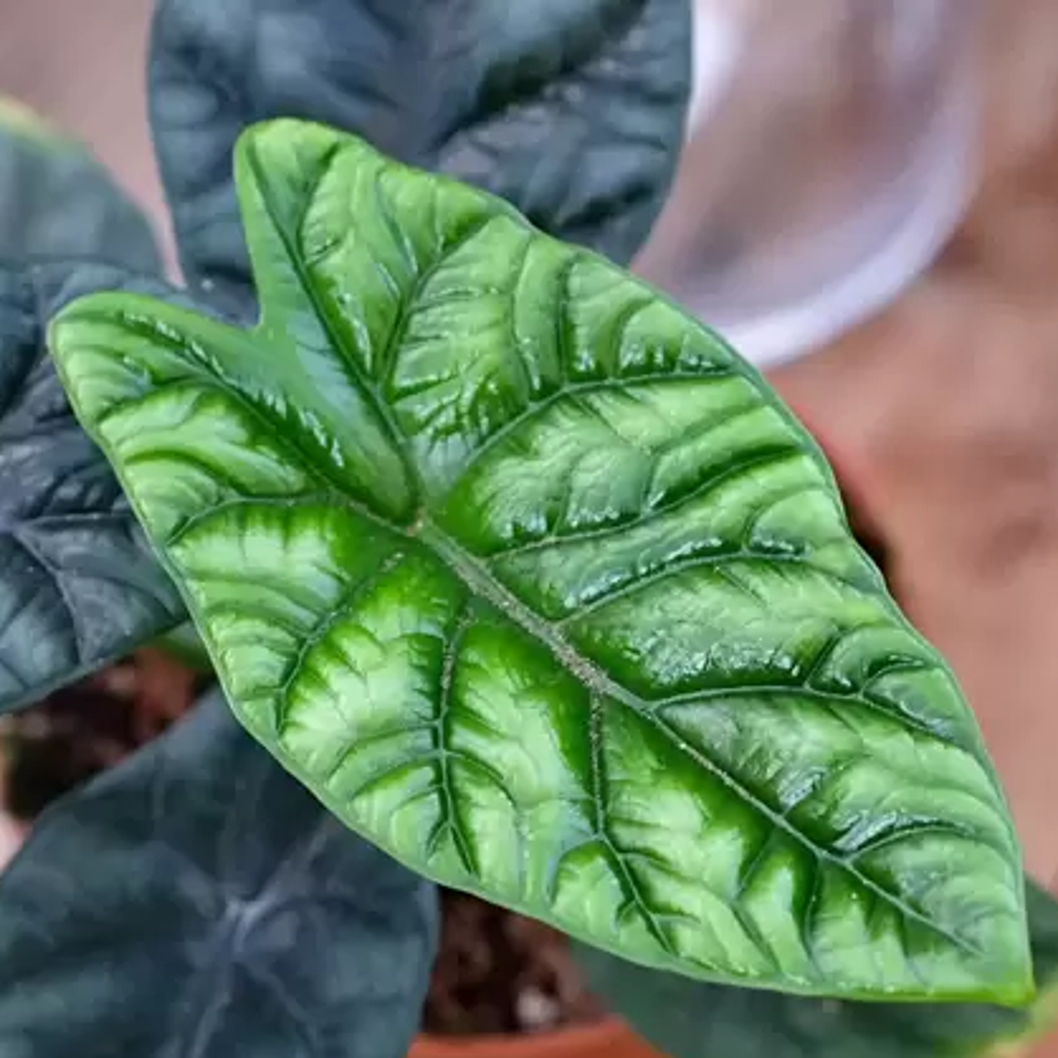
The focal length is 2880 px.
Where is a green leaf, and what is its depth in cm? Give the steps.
Pixel: (555, 593)
Edges: (99, 297), (1026, 995)
Apparent size = sqrt((1026 - 99)^2 + (995 - 297)^2) = 1160 px
Real size: about 9.5 cm
Depth = focal length * real size / apparent size = 2880 * 9.5 / 1160 = 23.6 cm
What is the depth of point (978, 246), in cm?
44.8
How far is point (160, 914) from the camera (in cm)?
28.5
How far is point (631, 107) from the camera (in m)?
0.286
